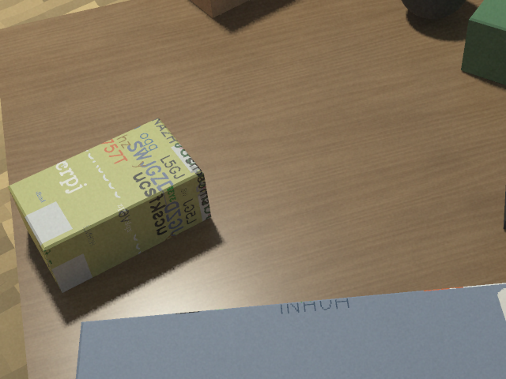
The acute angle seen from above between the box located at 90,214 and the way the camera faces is 63°.
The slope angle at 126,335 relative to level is 0°.
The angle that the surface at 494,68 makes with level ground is 90°.
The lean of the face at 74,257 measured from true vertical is 0°.
